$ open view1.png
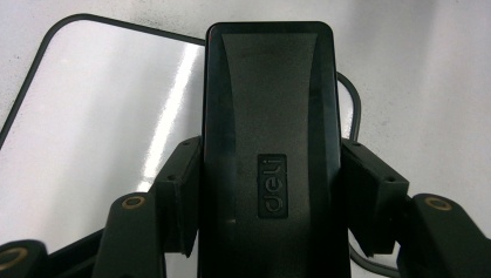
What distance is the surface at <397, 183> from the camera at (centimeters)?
6.0

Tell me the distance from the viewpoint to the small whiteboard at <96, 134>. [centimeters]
12.2

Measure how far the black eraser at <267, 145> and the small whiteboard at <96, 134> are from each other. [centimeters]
8.9

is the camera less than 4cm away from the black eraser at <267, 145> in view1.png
No.

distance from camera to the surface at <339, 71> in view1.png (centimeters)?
12.8

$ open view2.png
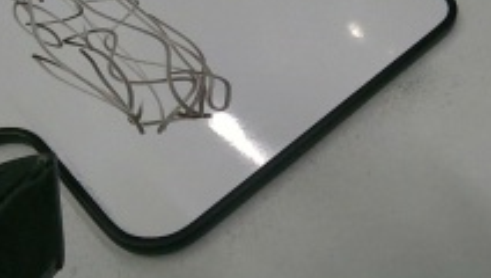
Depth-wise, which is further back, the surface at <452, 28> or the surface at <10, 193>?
surface at <452, 28>

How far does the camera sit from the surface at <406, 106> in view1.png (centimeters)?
12.4

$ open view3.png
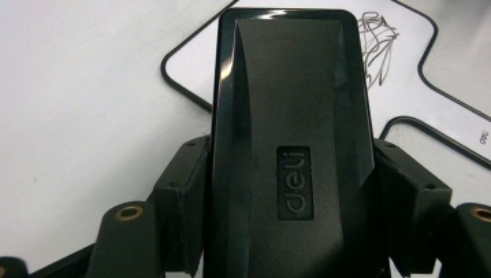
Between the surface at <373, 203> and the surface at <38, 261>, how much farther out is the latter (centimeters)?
8.2

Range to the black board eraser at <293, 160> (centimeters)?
7.8

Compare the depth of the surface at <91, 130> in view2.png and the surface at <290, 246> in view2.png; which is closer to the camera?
surface at <290, 246> in view2.png

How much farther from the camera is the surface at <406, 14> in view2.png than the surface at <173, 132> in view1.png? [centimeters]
7.8

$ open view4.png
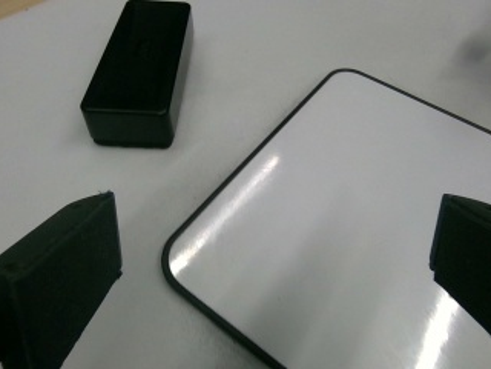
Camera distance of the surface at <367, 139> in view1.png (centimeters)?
12.0

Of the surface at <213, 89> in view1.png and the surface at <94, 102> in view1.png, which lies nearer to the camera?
surface at <213, 89> in view1.png

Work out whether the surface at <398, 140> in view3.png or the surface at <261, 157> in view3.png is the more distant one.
surface at <398, 140> in view3.png

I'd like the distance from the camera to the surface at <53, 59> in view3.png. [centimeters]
21.9

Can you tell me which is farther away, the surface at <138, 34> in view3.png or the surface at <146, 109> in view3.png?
surface at <138, 34> in view3.png

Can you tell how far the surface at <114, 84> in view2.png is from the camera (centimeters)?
18.8

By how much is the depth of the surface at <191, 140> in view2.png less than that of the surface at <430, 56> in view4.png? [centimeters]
11.2

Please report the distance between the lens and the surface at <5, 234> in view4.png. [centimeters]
16.8

